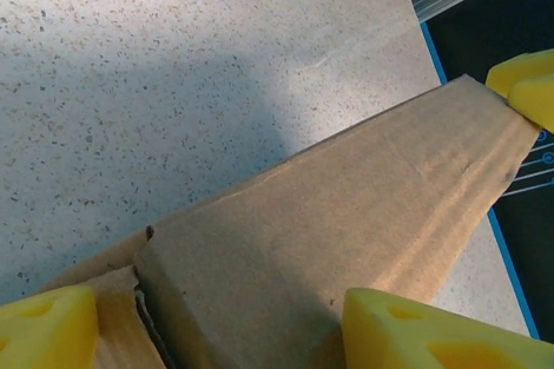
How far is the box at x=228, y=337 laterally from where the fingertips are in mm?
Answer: 2 to the right
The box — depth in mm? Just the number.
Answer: 85
